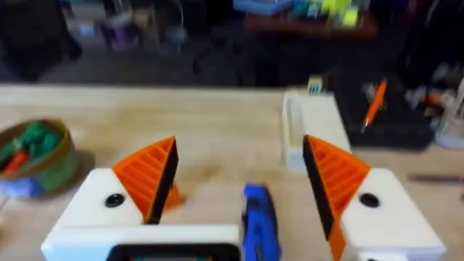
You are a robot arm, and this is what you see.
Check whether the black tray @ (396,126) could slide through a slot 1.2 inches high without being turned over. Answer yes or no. No.
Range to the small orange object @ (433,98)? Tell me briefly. Approximately 24.3 inches.
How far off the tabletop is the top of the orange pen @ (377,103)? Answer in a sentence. It reaches 3.0 inches.
